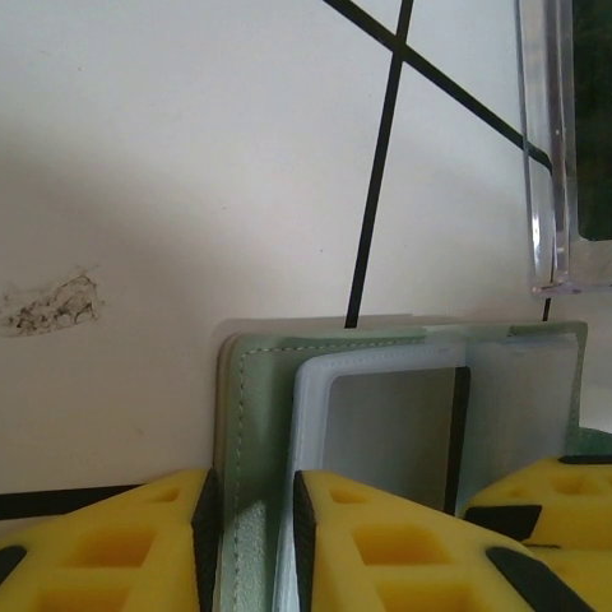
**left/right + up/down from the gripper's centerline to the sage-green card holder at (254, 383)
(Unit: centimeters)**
To face the sage-green card holder at (254, 383) head-on, the hand should translate 0.0 centimeters to the left and 1.7 centimeters up.

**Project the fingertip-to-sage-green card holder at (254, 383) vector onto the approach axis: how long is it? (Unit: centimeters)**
The approach depth from the fingertips to the sage-green card holder at (254, 383) is about 1.2 centimeters.

